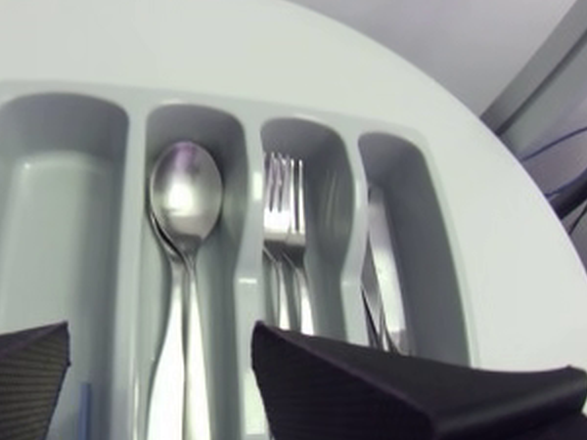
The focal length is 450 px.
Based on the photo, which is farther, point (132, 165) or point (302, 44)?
point (302, 44)

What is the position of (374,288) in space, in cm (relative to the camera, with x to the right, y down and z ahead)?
(5.5, 4.4, 29.0)

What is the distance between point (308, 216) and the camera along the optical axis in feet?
0.955

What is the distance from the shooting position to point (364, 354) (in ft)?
0.283

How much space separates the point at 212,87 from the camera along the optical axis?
334 mm

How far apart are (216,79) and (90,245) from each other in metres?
0.175

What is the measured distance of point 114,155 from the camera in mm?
248

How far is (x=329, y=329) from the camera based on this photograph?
0.846ft

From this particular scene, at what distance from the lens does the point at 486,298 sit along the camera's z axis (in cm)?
34.1

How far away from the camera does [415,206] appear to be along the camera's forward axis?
0.299 metres

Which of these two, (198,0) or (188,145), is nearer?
(188,145)

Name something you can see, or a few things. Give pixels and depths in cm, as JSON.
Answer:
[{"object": "spoon", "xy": [184, 210], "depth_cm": 25.0}]

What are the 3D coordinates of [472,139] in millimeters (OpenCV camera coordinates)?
(193, -81, 439)

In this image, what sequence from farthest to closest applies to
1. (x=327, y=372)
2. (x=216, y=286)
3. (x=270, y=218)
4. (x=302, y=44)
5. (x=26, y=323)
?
(x=302, y=44)
(x=270, y=218)
(x=216, y=286)
(x=26, y=323)
(x=327, y=372)

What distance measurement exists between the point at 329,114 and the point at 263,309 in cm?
12.7

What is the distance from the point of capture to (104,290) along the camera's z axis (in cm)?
22.6

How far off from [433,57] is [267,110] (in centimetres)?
53.6
